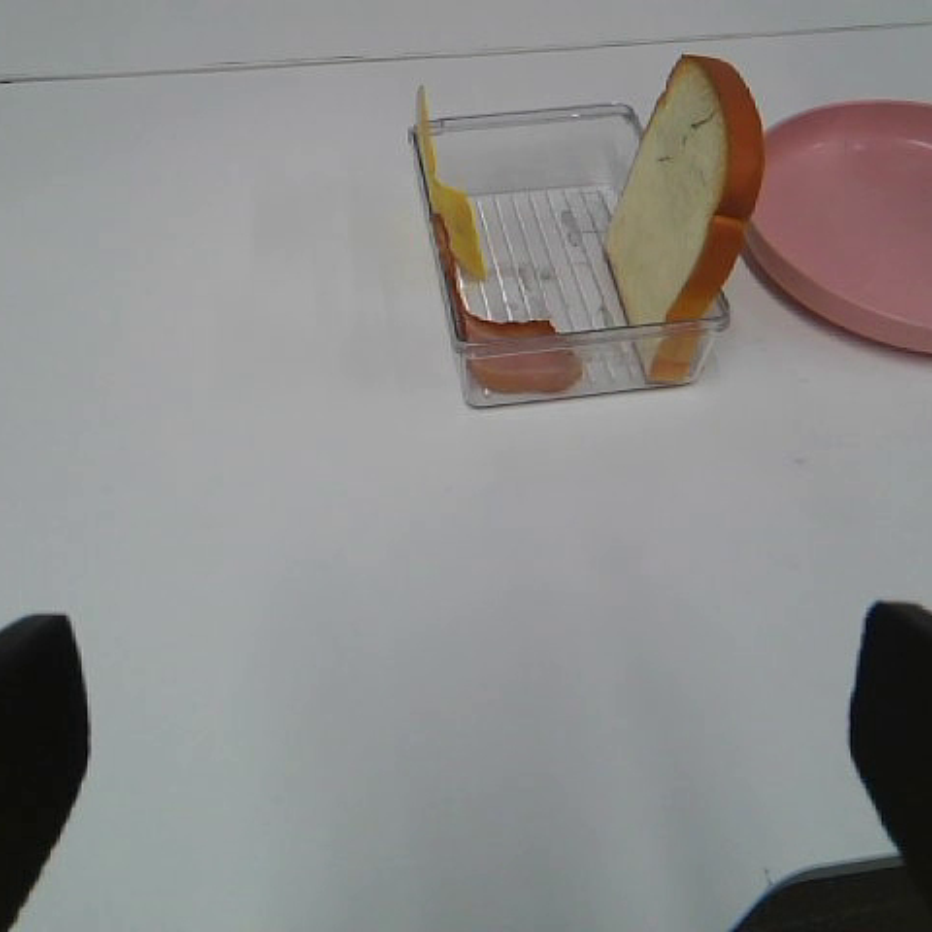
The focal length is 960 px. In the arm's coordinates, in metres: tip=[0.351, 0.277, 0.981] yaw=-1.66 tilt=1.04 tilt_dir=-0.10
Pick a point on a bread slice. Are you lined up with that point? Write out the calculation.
Bread slice: at (690, 185)
Where the gripper would land if lowered straight down: below the image
Error right in the image ≈ 0.108 m
Error up in the image ≈ 0.311 m
Image right, in the arm's axes = (cos(yaw), sin(yaw)) = (cos(-1.66), sin(-1.66)) = (-0.089, -0.996)
Image up, in the arm's axes = (-sin(yaw), cos(yaw)) = (0.996, -0.089)
Move = error right × image right + error up × image up = 0.108 × (-0.089, -0.996) + 0.311 × (0.996, -0.089) = (0.300, -0.135) m
New position = tip + move = (0.351, 0.277) + (0.300, -0.135) = (0.651, 0.142) m
Length of the move = √(0.300² + (-0.135)²) = 0.329 m
Lined up (within 0.02 m)? 0.329 ≥ 0.02, so no
